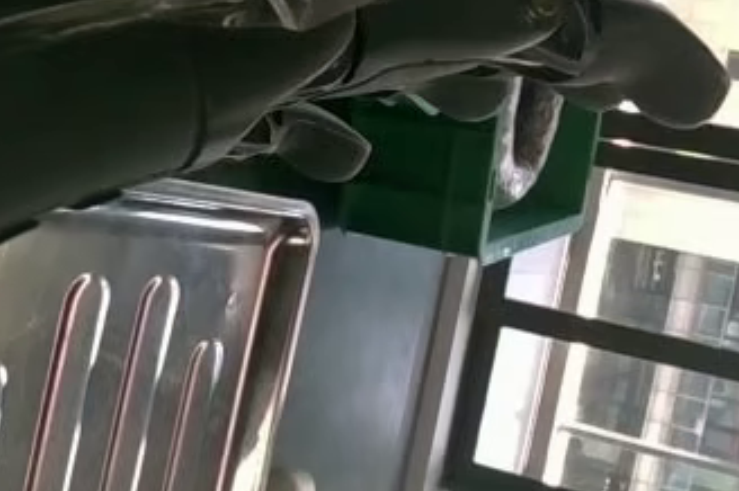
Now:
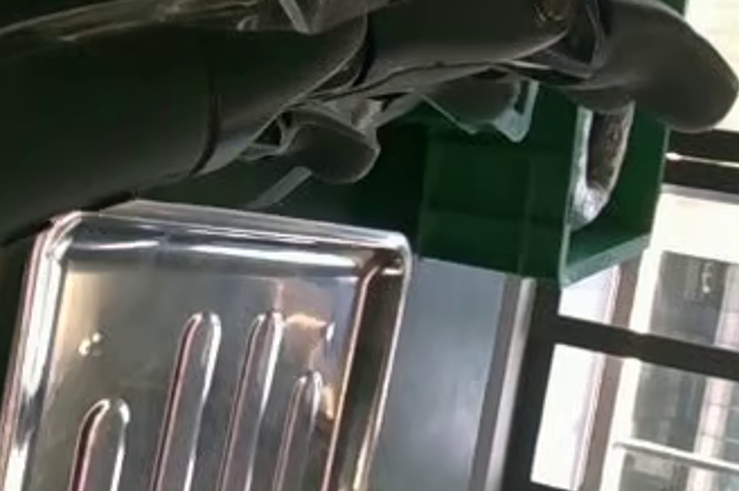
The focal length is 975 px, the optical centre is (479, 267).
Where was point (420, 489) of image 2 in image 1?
[342, 464]
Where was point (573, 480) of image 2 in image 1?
[517, 463]
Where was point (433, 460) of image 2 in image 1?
[357, 435]
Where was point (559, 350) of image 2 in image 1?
[505, 333]
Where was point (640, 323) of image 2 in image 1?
[589, 308]
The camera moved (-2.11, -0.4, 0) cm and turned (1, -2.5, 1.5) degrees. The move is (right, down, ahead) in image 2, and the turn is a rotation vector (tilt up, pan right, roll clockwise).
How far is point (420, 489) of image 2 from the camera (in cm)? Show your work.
Same point in image 1: (342, 464)
Lens distortion: small
Corrected for the turn = (342, 464) rotated by (-1, 2.5, -1.5) degrees = (390, 484)
Parallax in x = 390 - 420 = -30 px
Pixels from centre = 390 - 479 = -89 px
Depth = (focal length * move right - pixels from centre * move ahead) / parallax = (975 * (-2.11) - (-89) * 0) / (-30) = (-2057.25 - 0) / (-30) = -2057.25 / (-30) = 68.6 cm
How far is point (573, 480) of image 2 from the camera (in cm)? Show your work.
Same point in image 1: (517, 463)
Lens distortion: small
Corrected for the turn = (517, 463) rotated by (-1, 2.5, -1.5) degrees = (565, 480)
Parallax in x = 565 - 573 = -8 px, too small to triangulate
Depth by eye ~ 232.2 cm
